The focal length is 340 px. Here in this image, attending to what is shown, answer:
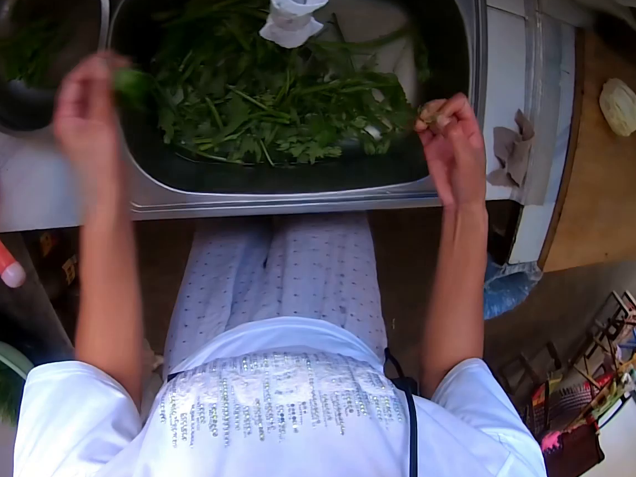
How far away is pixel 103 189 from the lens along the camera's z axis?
24.1 cm

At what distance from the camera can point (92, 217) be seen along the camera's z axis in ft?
0.808

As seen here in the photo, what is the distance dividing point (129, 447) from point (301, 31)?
1.013ft

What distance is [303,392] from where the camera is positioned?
26.1 cm

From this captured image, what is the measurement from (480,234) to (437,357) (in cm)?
15.4

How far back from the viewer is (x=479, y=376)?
1.027ft

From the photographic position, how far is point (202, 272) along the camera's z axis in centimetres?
54.7

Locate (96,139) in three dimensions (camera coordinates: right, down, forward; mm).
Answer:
(-178, -82, 228)

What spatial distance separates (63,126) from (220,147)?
1.002 ft

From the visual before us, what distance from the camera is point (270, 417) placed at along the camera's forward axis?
9.47 inches

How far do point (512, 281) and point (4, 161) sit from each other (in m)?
1.014

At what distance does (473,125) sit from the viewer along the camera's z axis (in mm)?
327

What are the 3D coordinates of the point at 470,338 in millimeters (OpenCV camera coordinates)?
(193, 121, 381)

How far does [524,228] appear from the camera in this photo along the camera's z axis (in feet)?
1.779

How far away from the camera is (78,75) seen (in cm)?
21.3

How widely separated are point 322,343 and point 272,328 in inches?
2.48

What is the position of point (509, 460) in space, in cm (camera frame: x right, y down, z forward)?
(15.4, 16.3, 18.7)
